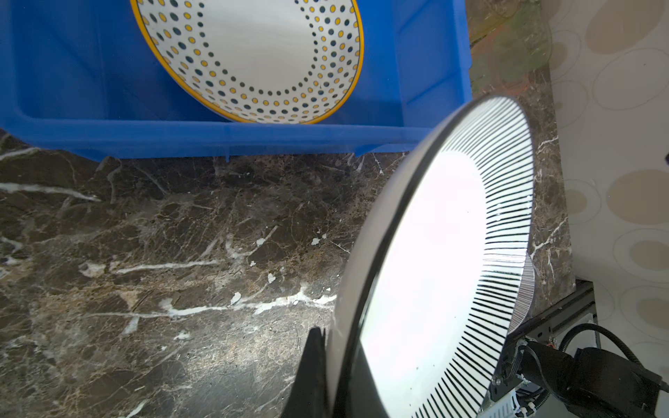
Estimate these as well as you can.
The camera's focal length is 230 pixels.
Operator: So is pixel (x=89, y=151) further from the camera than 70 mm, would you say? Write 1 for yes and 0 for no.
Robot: 1
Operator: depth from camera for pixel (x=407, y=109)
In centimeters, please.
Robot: 33.0 cm
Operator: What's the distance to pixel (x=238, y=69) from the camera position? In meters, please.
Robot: 0.228 m
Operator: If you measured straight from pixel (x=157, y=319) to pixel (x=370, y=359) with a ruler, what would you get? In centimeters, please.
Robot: 20.4 cm
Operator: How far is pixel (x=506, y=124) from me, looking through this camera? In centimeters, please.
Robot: 12.5 cm
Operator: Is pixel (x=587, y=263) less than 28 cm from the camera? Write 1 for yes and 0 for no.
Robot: 0
